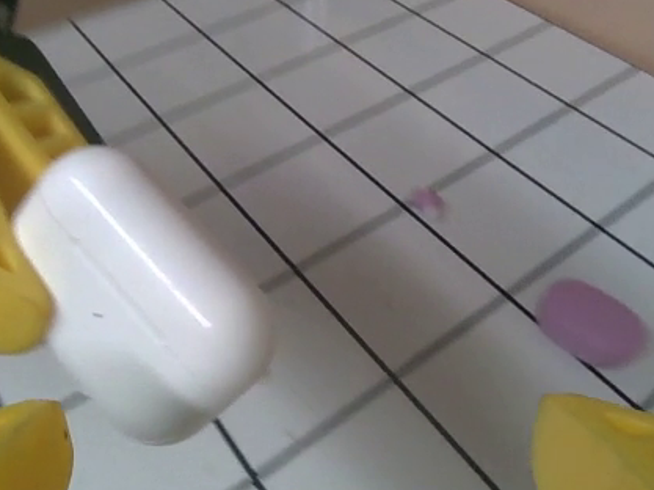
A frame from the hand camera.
the white charging case near [163, 329] length estimate (centimetres) ... 6
width of the white charging case near [163, 329] (centimetres) ... 4
